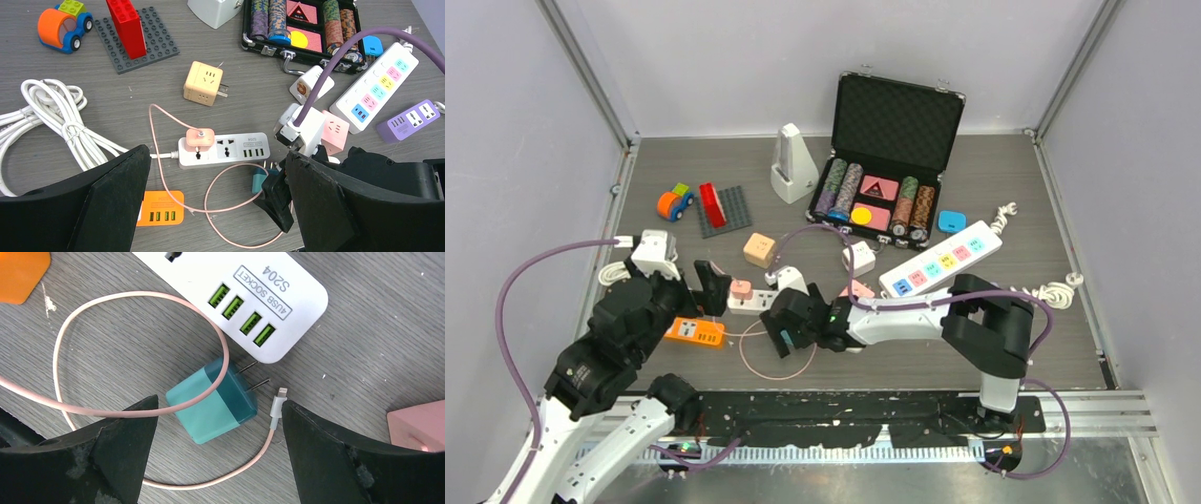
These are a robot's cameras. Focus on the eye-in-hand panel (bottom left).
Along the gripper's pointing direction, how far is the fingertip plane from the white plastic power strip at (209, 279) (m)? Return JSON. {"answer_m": 0.031}
